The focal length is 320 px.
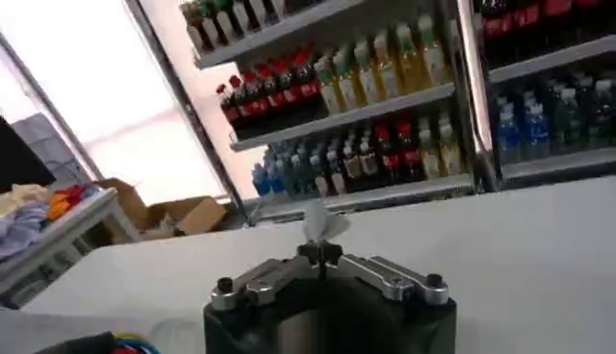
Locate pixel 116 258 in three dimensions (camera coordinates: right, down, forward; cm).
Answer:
(-38.7, 14.9, 62.7)

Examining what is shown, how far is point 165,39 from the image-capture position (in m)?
1.871

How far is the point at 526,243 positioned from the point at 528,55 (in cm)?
85.5

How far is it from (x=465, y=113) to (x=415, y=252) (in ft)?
2.658

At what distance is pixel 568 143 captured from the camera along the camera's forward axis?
0.984 metres

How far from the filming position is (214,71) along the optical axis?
6.095ft

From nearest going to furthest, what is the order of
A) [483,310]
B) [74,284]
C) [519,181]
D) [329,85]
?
[483,310], [74,284], [519,181], [329,85]

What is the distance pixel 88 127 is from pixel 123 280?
8.079ft

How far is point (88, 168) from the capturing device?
2.726m

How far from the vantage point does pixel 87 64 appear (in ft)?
7.026

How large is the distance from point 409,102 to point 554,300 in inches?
34.99

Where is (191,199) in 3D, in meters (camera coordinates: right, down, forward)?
(-0.920, 0.125, 2.426)

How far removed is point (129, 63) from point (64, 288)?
1.872 m

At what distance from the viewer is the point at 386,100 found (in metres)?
1.091

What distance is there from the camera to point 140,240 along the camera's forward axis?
1.283 meters

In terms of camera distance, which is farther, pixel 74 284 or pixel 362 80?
pixel 362 80

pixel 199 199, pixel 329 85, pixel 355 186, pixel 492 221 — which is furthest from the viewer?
pixel 199 199

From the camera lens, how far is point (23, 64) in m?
2.301

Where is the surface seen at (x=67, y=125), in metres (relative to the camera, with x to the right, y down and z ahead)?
(-1.945, -0.460, 2.514)

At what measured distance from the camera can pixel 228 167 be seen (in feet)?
7.320

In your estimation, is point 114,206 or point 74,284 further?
point 114,206

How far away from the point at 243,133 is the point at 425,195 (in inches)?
30.44
